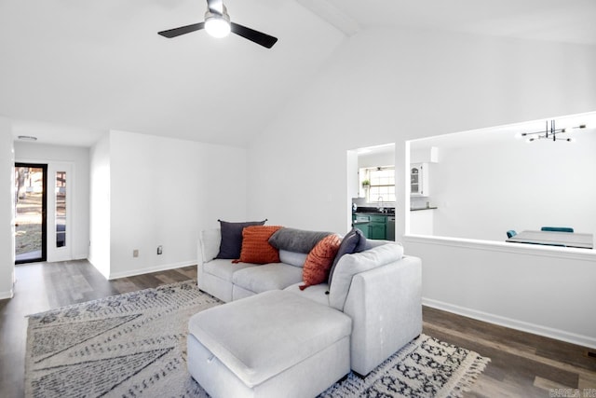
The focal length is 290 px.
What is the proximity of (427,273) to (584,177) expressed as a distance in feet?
11.3

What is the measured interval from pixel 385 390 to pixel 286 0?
3880 mm

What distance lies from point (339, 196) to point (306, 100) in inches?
68.8

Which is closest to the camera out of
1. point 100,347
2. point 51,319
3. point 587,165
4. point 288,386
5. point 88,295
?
point 288,386

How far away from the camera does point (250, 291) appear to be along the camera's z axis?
2.93m

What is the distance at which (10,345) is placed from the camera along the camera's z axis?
250cm

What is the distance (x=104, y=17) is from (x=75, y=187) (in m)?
4.23

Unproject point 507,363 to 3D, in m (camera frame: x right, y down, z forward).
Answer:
(1.56, 1.22, 2.18)

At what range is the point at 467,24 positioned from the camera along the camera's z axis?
2861 mm

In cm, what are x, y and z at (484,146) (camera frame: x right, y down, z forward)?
(360, -101, 565)

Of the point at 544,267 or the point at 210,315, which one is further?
the point at 544,267

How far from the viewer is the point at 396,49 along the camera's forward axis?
3643 mm

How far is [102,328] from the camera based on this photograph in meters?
2.79

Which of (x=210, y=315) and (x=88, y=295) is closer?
(x=210, y=315)

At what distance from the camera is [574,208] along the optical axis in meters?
4.69

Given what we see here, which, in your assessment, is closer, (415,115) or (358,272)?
(358,272)

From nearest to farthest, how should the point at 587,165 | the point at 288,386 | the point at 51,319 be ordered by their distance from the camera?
the point at 288,386 < the point at 51,319 < the point at 587,165

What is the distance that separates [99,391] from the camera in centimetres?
190

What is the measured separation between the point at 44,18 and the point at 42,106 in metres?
1.37

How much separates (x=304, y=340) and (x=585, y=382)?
1928 mm

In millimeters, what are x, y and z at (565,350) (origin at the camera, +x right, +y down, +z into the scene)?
(2144, 1215, 2348)

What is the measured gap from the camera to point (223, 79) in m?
4.27

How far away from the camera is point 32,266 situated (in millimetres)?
5258
